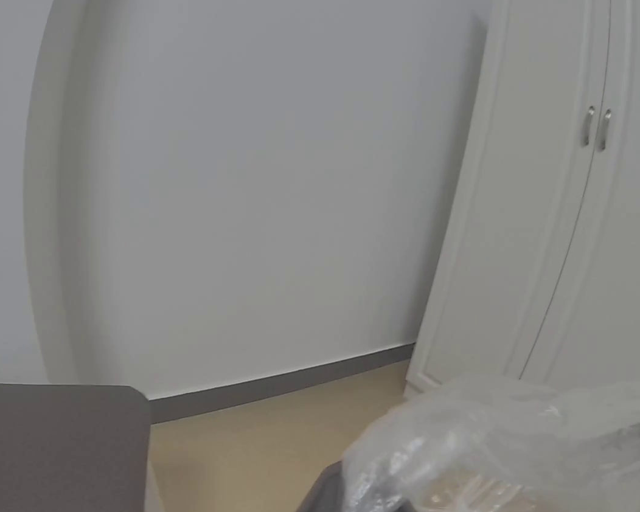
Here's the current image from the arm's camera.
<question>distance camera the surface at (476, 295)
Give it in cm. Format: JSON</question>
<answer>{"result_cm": 89.5}</answer>
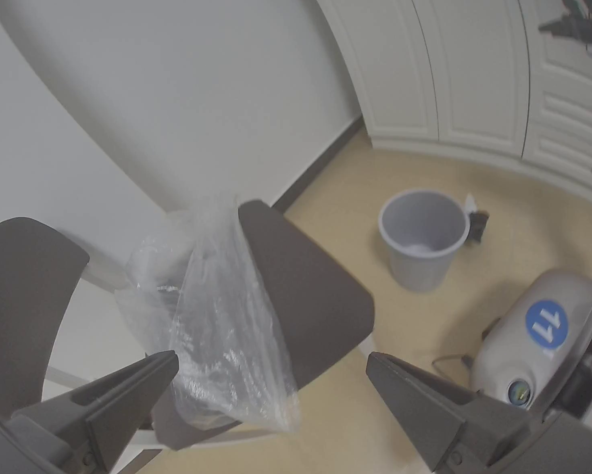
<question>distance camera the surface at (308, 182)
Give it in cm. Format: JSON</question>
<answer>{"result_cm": 119.5}</answer>
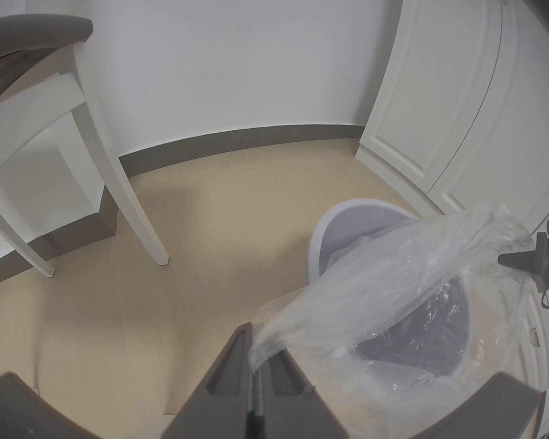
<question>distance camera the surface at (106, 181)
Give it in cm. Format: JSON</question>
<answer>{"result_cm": 18.1}</answer>
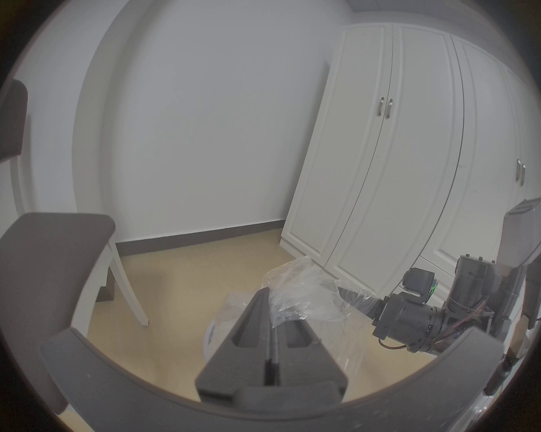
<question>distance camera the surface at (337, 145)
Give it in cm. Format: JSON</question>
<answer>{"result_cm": 72.5}</answer>
